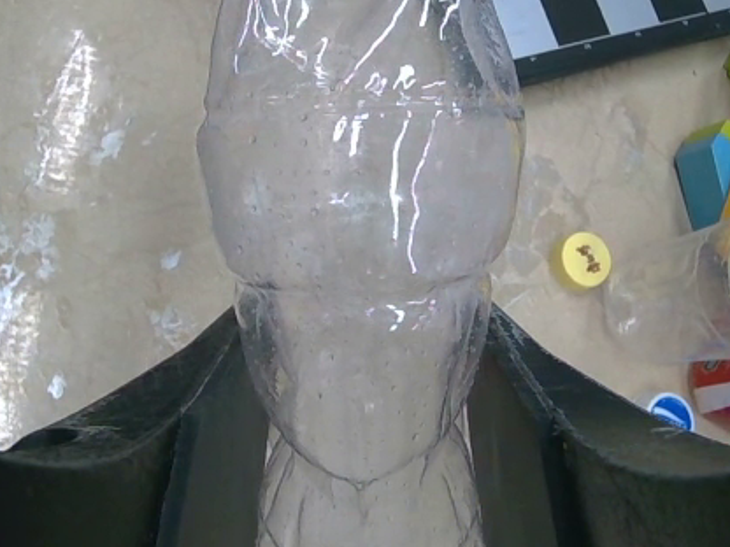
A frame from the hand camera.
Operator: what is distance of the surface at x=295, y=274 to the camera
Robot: 3.8 inches
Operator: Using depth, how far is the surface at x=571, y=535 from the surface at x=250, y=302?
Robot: 2.2 inches
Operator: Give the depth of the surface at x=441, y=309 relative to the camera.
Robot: 4.0 inches
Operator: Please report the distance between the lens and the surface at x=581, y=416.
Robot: 3.3 inches
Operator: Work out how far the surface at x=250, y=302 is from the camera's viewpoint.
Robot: 4.1 inches
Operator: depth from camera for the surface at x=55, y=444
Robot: 2.9 inches
